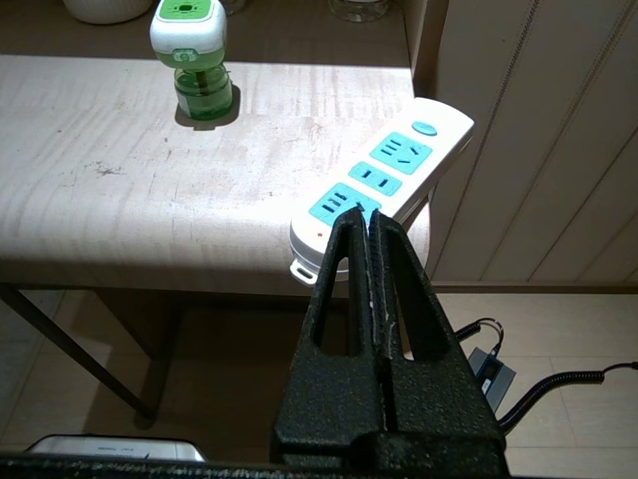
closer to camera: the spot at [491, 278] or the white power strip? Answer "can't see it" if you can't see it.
the white power strip
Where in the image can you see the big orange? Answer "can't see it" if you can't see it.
can't see it
